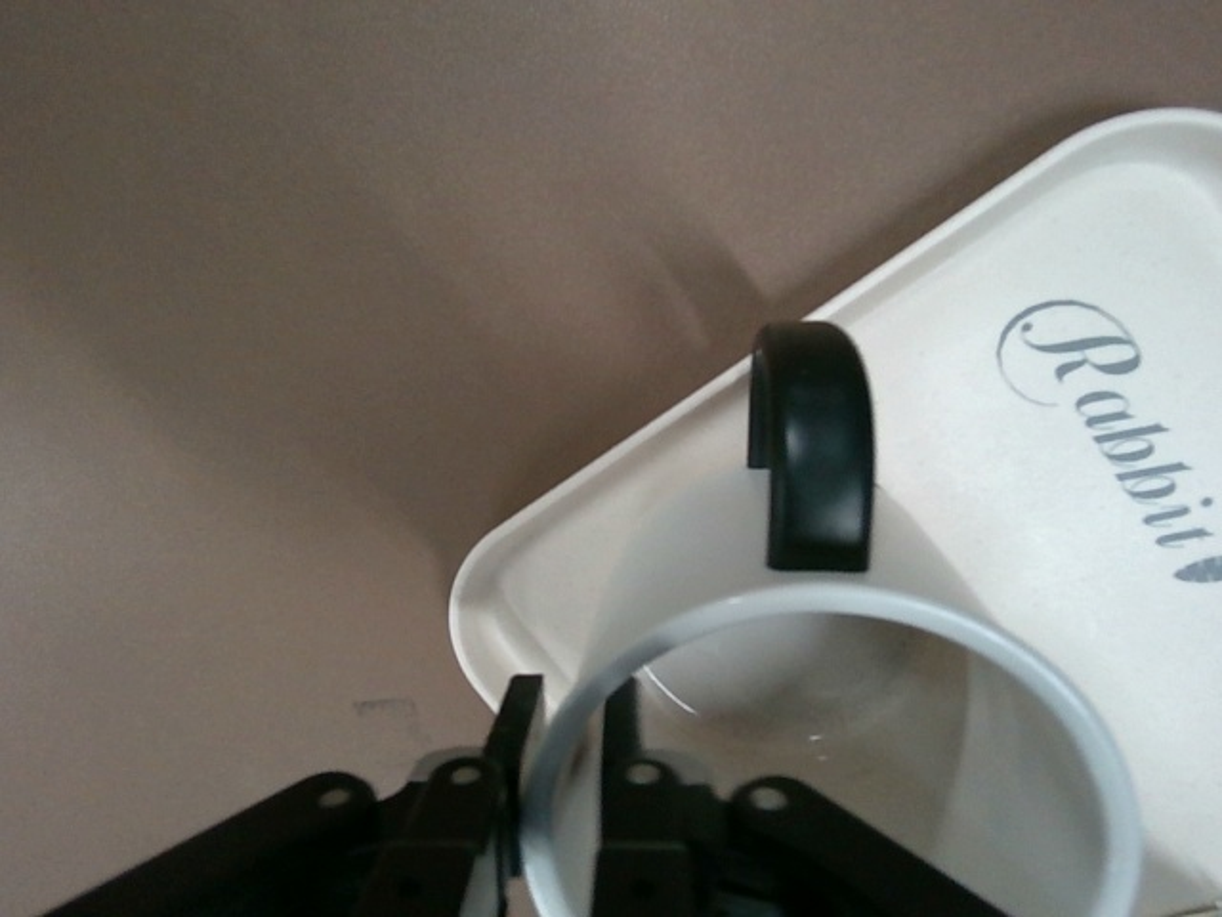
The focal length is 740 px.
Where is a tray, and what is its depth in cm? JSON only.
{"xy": [1037, 342], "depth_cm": 16.9}
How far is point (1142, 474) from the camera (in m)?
0.174
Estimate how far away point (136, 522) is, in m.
0.215
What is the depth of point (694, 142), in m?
0.169
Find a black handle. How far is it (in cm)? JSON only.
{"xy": [812, 419], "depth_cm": 11.1}
